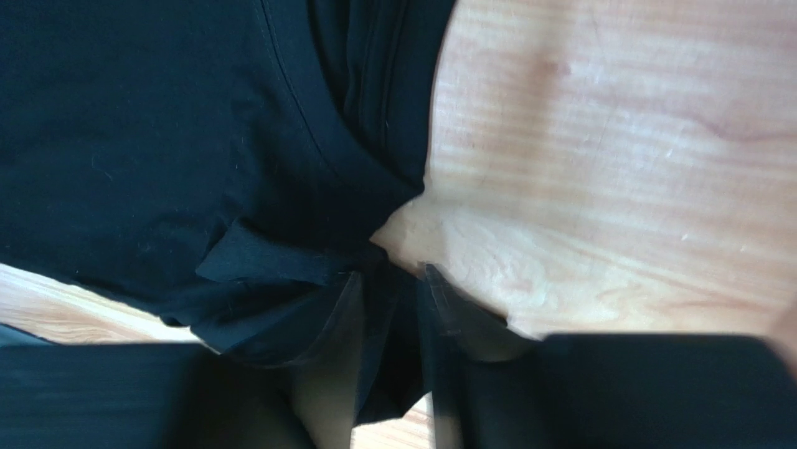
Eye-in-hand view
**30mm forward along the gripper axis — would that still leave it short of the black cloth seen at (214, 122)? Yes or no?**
Yes

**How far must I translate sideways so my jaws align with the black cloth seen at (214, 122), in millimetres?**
84 to the left

